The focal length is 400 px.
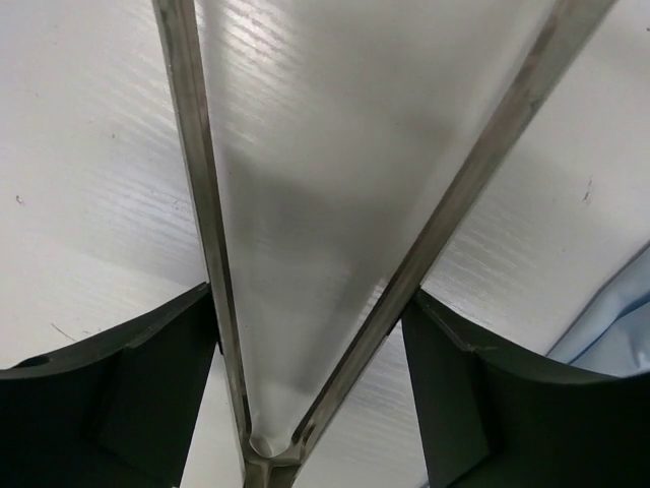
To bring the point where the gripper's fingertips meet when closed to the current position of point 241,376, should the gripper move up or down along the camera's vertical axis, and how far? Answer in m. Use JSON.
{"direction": "down", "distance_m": 0.038}

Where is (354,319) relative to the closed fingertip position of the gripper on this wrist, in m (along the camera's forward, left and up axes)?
(0.006, -0.018, -0.011)

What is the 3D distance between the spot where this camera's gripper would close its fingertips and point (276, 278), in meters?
0.013

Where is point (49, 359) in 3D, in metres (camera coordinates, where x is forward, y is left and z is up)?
(0.078, 0.054, -0.022)

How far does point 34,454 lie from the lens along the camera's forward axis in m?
0.061

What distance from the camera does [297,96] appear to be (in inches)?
4.71

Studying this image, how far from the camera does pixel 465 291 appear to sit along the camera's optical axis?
149 millimetres

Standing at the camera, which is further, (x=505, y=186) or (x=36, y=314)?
(x=36, y=314)

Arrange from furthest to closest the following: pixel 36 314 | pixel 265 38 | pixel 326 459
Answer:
pixel 326 459 → pixel 36 314 → pixel 265 38

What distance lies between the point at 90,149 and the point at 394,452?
0.588 feet

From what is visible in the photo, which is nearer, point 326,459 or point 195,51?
point 195,51

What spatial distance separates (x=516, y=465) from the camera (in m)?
0.064

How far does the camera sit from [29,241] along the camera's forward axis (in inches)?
5.62

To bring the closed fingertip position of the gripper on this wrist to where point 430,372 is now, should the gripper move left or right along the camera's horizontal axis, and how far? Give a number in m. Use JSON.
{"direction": "right", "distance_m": 0.035}

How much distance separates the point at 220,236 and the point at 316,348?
60mm

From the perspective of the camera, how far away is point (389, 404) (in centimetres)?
17.4

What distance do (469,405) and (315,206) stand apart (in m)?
0.079

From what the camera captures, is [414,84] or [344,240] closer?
[414,84]

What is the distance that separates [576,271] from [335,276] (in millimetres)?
88

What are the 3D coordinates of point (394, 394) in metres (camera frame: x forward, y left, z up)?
(0.172, -0.030, -0.064)

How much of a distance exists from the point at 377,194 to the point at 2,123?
122 mm

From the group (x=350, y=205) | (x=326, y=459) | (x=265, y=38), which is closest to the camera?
(x=265, y=38)

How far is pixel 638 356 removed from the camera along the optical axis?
0.148 meters

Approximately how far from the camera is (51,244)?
143 millimetres

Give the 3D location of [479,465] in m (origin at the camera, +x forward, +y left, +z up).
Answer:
(0.074, -0.029, -0.041)

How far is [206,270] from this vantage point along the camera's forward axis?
0.470ft

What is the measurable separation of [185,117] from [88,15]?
37mm
